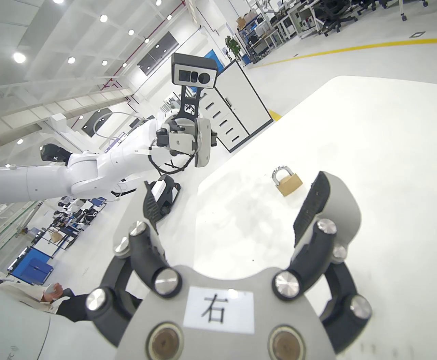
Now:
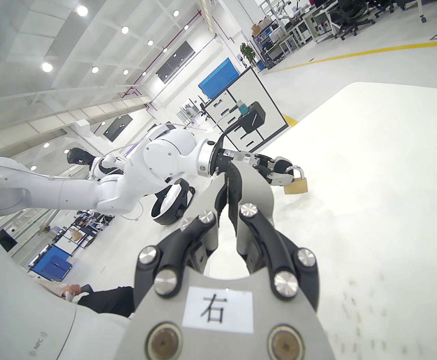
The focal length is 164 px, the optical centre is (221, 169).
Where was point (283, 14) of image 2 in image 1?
[268, 8]
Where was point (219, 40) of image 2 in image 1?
[203, 32]
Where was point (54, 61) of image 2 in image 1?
[27, 51]
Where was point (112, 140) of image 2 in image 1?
[91, 135]
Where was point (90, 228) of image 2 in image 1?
[71, 229]
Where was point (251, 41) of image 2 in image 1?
[236, 34]
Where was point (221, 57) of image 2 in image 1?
[206, 50]
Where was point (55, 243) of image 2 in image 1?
[34, 245]
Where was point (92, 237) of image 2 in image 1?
[73, 238]
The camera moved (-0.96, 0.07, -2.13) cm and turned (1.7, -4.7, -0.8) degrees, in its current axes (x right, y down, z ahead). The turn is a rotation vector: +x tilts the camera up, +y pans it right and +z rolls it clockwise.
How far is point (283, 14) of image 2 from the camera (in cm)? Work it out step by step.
Same point in image 1: (268, 8)
Lens distortion: too large to triangulate
Depth by eye ≈ 444.3 cm
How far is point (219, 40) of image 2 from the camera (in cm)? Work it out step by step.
Same point in image 1: (203, 32)
Lens distortion: too large to triangulate
Depth by eye ≈ 529.6 cm
